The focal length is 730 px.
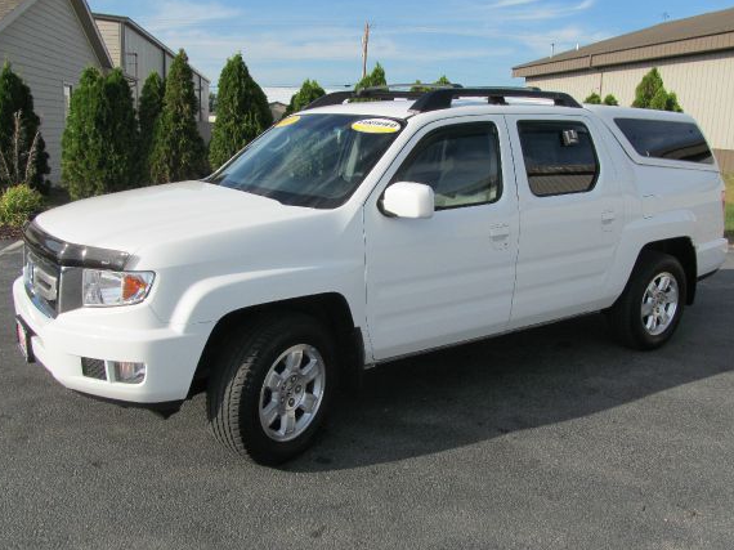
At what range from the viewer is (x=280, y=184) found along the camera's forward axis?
14.0 feet

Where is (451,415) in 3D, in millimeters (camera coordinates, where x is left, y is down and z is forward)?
(-515, 856, 4455)

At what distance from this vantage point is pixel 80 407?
4384 millimetres

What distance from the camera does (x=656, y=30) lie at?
98.2ft

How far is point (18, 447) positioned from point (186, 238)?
61.4 inches

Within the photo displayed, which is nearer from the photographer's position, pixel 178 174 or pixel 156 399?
pixel 156 399

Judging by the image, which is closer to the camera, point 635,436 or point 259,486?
point 259,486

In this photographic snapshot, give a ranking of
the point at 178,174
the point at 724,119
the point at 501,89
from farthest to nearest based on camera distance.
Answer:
1. the point at 724,119
2. the point at 178,174
3. the point at 501,89

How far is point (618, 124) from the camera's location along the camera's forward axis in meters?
5.42

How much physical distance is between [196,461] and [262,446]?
16.1 inches

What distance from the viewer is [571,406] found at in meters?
4.65

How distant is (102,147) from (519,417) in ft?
32.4

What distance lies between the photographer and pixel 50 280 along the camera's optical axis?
11.8 feet

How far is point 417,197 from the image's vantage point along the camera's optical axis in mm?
3693

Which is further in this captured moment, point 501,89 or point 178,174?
point 178,174

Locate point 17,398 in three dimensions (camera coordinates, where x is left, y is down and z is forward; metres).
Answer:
(2.14, 0.76, 4.49)

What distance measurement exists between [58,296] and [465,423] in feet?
7.75

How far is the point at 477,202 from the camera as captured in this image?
14.2ft

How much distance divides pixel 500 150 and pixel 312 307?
5.22ft

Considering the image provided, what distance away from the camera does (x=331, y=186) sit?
13.3 ft

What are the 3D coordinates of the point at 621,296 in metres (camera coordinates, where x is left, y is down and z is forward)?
(-1.93, 0.17, 5.51)

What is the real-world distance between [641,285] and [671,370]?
659 mm

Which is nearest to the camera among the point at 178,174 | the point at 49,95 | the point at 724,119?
the point at 178,174
